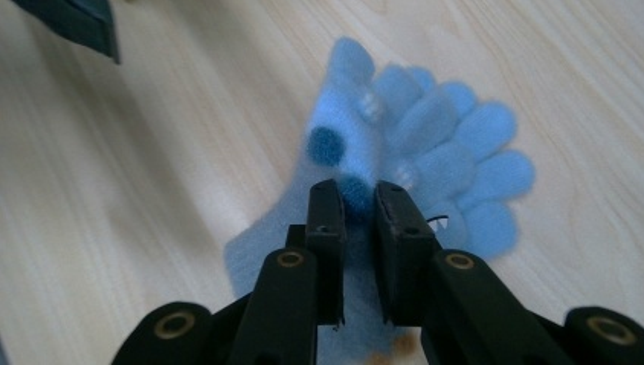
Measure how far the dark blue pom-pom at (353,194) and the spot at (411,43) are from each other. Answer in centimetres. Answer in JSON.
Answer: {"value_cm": 10.7}
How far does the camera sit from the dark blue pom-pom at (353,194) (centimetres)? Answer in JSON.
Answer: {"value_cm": 9.2}
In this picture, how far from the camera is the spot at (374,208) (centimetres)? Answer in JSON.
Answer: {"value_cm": 9.3}
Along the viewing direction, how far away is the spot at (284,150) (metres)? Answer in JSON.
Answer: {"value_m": 0.158}
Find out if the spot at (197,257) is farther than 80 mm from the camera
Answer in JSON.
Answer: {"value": true}
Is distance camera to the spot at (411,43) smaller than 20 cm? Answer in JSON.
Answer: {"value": true}
